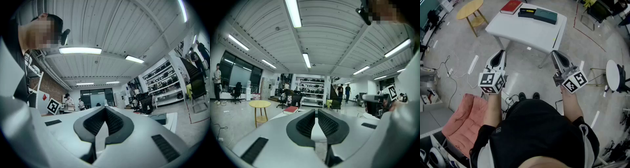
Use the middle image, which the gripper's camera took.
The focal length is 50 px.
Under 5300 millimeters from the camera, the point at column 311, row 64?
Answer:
yep
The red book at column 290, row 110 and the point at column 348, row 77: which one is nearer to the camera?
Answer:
the red book at column 290, row 110
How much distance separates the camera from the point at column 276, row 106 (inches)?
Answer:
90.4 inches
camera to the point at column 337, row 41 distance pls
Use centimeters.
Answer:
135.1 centimeters
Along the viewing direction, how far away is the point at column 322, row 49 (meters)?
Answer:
1.826 meters
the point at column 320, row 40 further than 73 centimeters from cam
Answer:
yep
